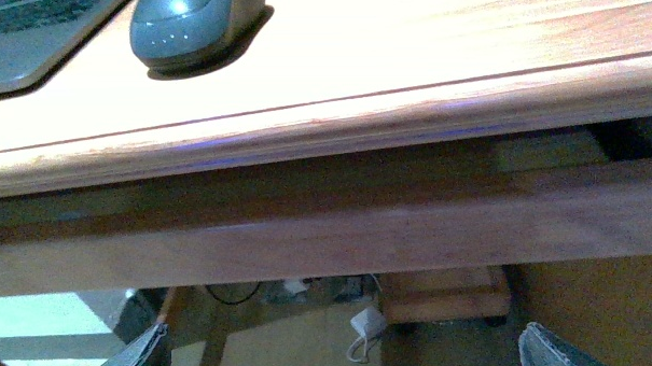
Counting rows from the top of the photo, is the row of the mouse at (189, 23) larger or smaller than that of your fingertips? Smaller.
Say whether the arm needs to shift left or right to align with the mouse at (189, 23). Left.
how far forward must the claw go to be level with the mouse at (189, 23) 159 millimetres.
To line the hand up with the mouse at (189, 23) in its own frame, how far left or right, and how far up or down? 67 millimetres to the left / 59 millimetres up.
